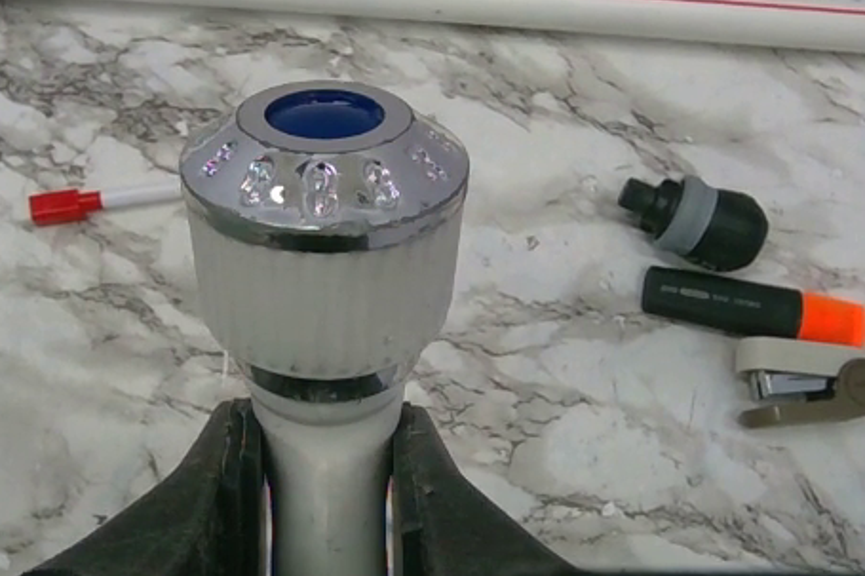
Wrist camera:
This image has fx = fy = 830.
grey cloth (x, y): grey cloth not visible
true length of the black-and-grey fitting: 69 mm
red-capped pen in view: yes
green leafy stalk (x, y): green leafy stalk not found
